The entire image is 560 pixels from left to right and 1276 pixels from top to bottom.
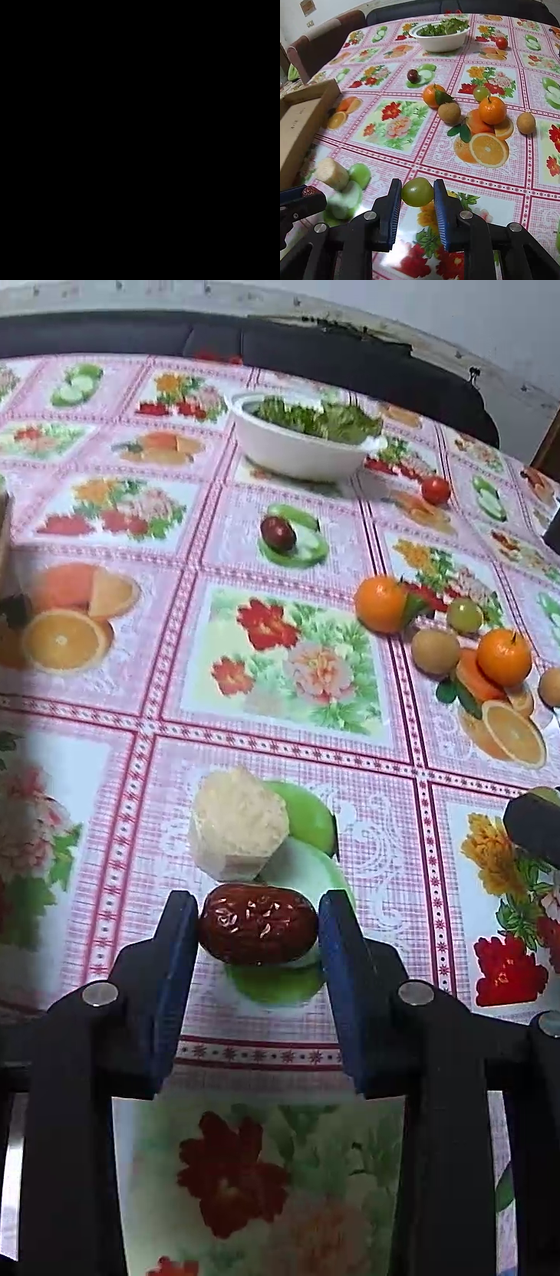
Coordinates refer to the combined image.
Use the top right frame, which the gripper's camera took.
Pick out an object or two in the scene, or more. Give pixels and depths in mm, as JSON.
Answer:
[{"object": "loose green grape", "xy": [481, 93], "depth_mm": 217}]

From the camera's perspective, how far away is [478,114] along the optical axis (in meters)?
0.212

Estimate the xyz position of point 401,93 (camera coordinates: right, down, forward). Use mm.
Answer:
(-32, -81, 278)

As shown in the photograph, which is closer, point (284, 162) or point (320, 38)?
point (284, 162)

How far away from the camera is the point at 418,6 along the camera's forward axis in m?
1.154

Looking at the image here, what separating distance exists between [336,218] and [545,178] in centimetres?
23.0

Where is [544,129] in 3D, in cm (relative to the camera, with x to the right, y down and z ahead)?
(16.3, -1.4, 17.3)

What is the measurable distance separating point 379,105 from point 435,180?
0.624ft

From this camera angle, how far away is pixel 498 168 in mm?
159

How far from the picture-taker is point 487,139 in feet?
0.608

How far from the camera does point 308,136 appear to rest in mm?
234

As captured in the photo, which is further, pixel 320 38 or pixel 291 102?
pixel 320 38

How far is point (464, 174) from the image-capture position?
16.4 centimetres

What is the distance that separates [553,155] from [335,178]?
0.251m

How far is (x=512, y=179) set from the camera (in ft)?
0.486

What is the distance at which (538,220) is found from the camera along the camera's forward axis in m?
0.113

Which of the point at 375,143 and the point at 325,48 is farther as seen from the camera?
the point at 325,48

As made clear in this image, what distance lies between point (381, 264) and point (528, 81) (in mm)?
334
